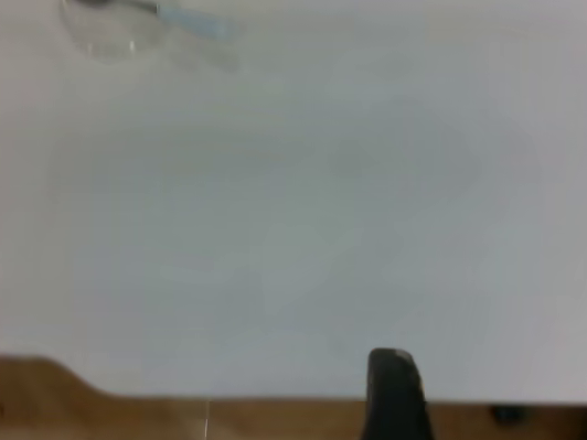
Prompt: In terms of distance to the camera, which is greater: point column 383, row 363 or point column 531, row 165?
Response: point column 531, row 165

Prompt: Where along the depth axis is the spoon at column 146, row 7, counting from the camera? Report lengths in m.
Response: about 0.498 m

Prompt: what depth is point column 527, row 97 at
Report lengths in m.
Response: about 0.490 m

Prompt: What's the camera's distance to point column 74, row 349? Report lengths in m.
Response: about 0.444 m

Prompt: Give me the depth of point column 337, row 84. Report lengths in m.
Response: about 0.493 m

Prompt: please estimate depth for point column 457, row 21
Report lengths in m.
Response: about 0.505 m

Prompt: how far away is point column 168, row 18 from the camera in this shot
Report lengths in m.
Response: about 0.503 m

